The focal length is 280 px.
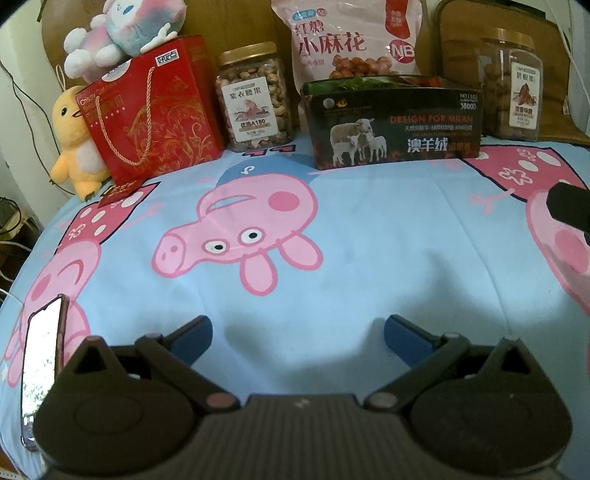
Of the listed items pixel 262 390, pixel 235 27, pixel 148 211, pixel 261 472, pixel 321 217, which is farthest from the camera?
pixel 235 27

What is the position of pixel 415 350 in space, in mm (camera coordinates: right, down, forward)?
(51, 43, 110)

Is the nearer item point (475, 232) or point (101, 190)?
point (475, 232)

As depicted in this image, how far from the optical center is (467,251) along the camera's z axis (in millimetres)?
170

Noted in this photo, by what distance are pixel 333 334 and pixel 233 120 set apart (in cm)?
31.5

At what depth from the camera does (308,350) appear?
0.474 ft

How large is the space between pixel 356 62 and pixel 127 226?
36.9cm

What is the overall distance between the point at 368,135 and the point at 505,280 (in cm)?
18.6

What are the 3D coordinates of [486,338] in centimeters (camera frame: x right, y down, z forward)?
(10.5, 4.8, 12.5)

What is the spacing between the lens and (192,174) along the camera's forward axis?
1.119 feet

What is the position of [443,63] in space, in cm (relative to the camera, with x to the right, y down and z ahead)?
(24.7, -33.2, 34.7)

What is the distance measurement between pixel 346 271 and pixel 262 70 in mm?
286

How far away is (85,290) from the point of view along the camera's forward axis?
8.35 inches

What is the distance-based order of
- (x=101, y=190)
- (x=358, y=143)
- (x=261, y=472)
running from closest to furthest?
(x=261, y=472) < (x=358, y=143) < (x=101, y=190)

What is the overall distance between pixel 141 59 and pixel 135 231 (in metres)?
0.23

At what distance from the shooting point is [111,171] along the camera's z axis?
36.2 cm

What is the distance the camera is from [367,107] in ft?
0.76

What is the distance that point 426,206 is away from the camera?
8.34 inches

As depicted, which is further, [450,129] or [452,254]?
[450,129]

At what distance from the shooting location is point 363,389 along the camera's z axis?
0.12 metres

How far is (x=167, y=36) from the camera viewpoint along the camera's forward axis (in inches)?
9.65

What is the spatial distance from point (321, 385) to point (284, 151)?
0.29 metres

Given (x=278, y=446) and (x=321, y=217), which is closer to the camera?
(x=278, y=446)
